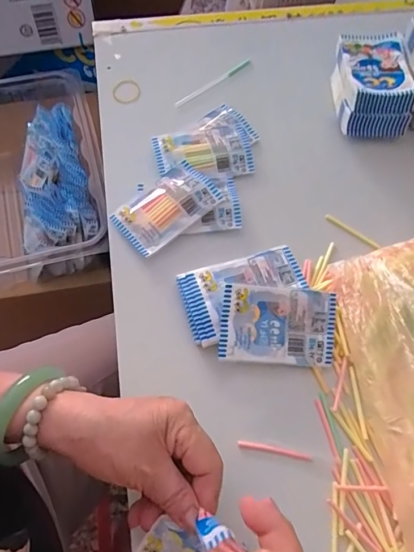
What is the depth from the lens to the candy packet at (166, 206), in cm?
42.9
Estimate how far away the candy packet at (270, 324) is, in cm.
36.4
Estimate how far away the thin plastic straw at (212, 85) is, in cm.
51.1
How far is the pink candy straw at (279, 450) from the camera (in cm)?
34.2
